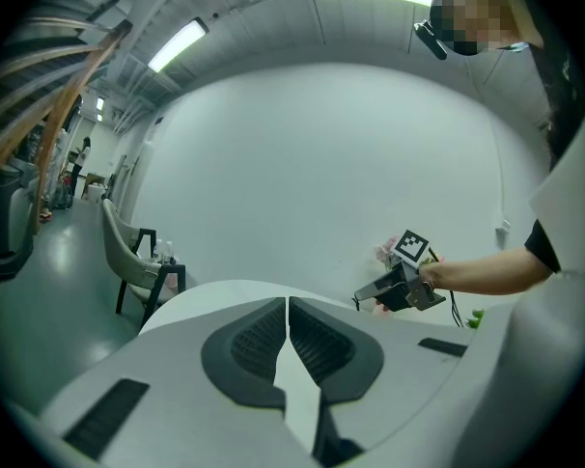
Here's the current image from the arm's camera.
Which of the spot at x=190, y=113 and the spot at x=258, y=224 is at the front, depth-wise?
spot at x=258, y=224
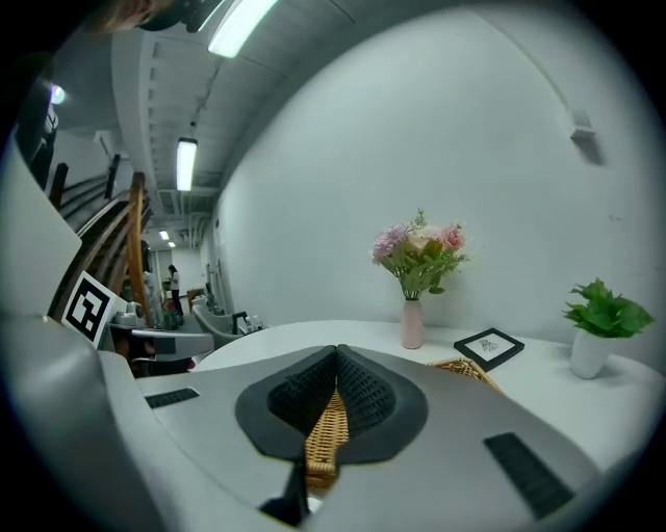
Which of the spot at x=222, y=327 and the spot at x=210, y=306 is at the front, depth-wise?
spot at x=222, y=327
